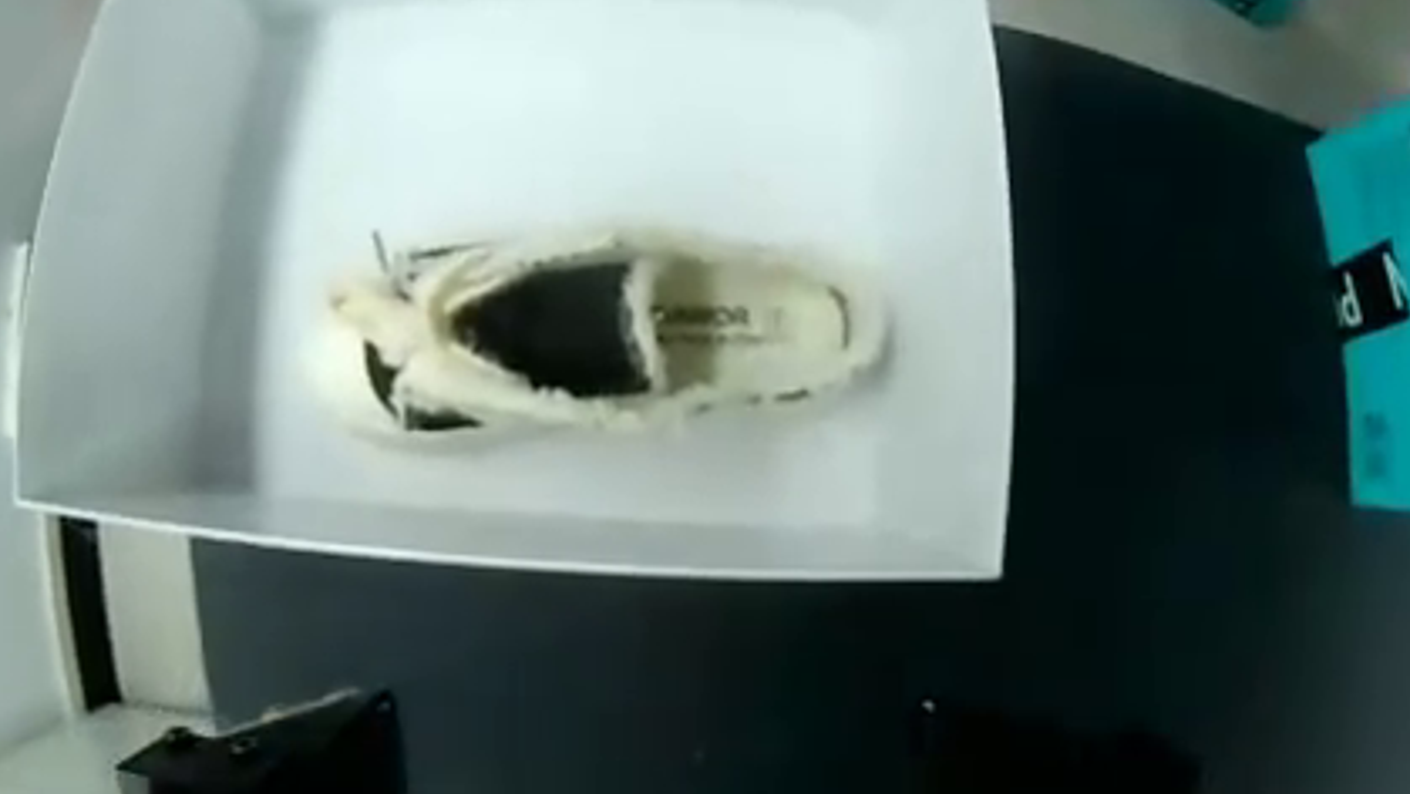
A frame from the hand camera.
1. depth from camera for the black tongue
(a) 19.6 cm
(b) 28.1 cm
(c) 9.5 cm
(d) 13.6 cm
(b) 28.1 cm
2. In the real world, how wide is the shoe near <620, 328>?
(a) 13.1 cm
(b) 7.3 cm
(b) 7.3 cm
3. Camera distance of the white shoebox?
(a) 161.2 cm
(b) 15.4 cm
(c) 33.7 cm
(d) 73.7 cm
(c) 33.7 cm
